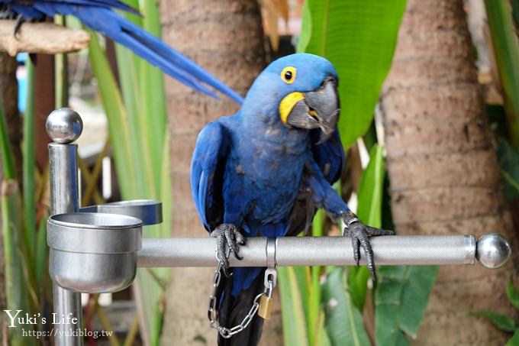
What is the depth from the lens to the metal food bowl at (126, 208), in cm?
170.0
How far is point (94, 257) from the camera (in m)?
1.511
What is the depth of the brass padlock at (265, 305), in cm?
171.3
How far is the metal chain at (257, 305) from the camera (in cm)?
173.6
